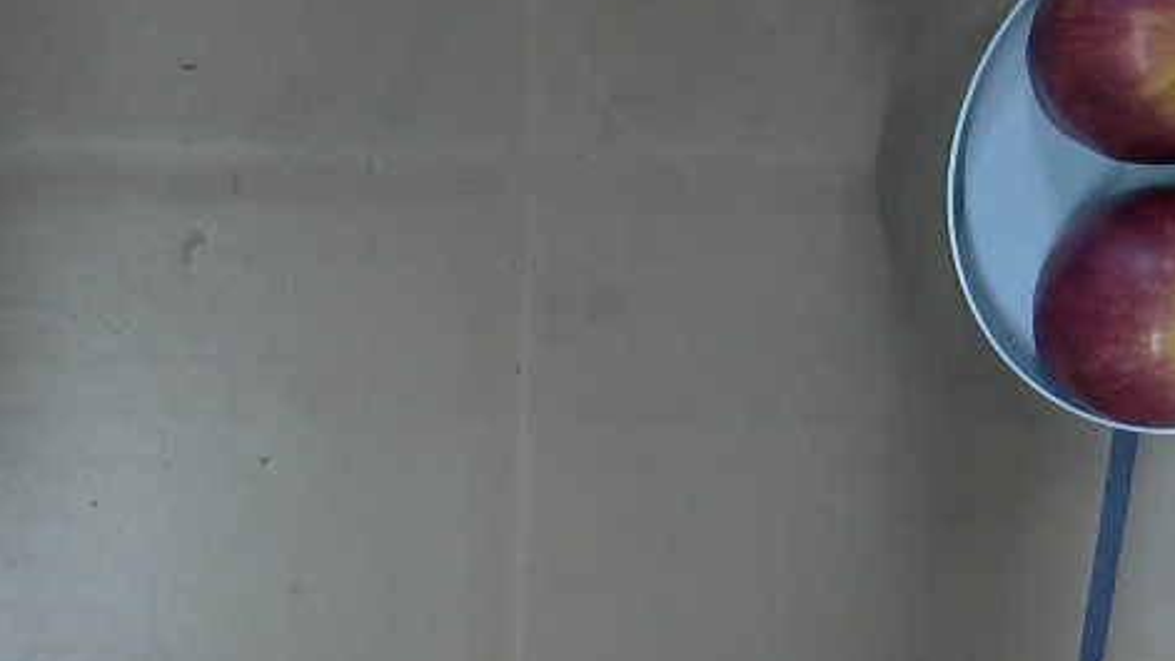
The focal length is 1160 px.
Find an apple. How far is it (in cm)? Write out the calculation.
Pixel: (1156, 293)
Edges: (1153, 188), (1153, 425)
Size in the image = 425 - 188 = 237 px
True size ~ 7.8 cm
Depth = focal length * true size / size in the image = 1160 * 7.8 / 237 = 38.2 cm
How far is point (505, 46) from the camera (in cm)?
40.4
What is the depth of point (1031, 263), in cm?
41.9
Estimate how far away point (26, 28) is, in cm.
39.9
